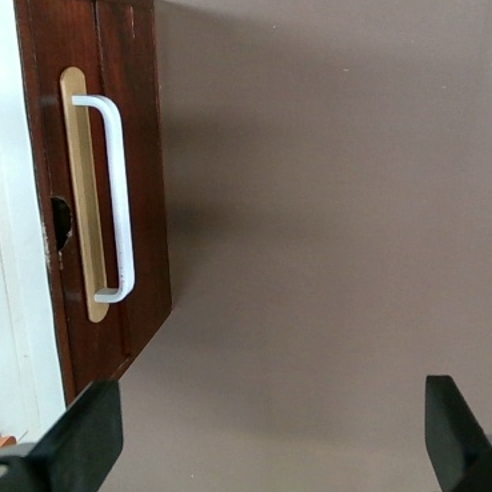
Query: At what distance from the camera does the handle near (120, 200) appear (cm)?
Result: Estimated at 41.0 cm.
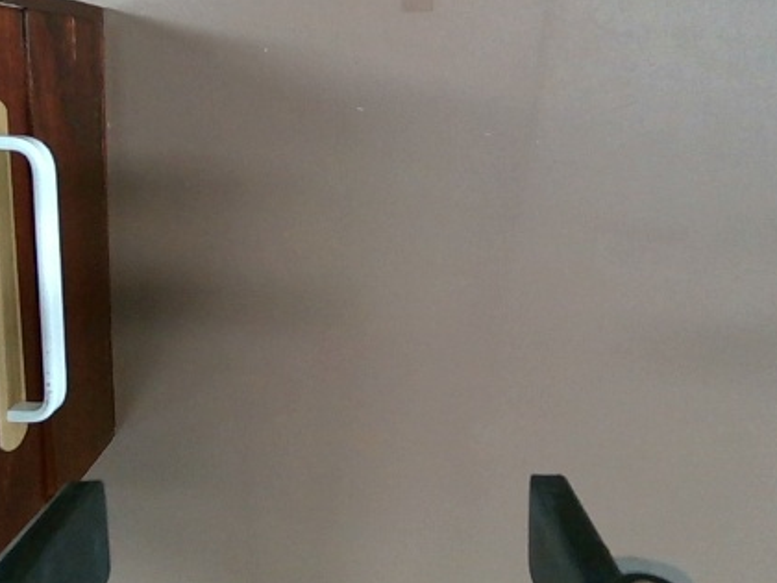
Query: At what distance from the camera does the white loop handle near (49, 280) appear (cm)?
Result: Estimated at 41.4 cm.
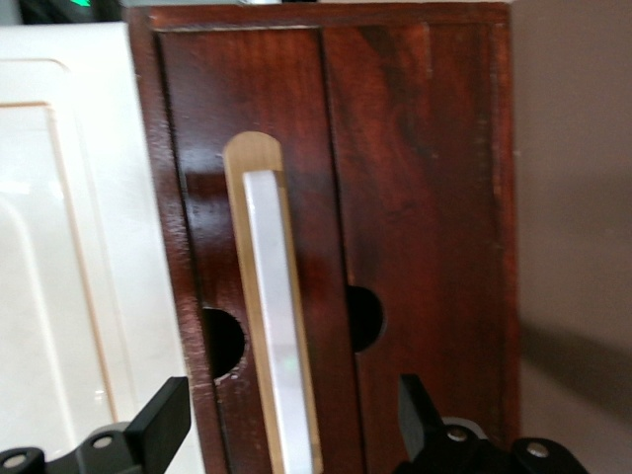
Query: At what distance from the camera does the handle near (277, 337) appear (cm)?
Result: Estimated at 18.3 cm.
